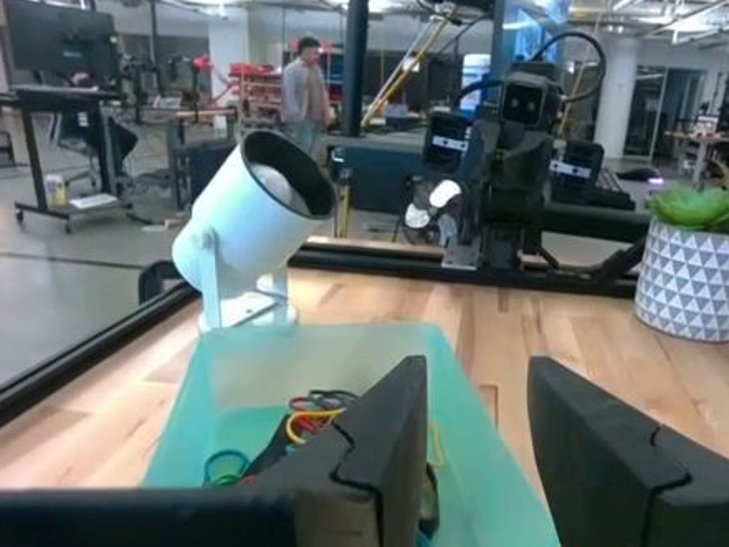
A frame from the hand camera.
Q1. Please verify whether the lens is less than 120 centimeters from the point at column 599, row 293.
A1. Yes.

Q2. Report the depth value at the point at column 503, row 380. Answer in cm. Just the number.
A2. 48.1

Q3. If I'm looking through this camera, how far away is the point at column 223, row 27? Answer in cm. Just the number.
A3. 408.7

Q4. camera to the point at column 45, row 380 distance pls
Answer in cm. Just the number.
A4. 45.0

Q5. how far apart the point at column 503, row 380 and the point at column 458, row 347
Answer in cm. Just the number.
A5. 6.8

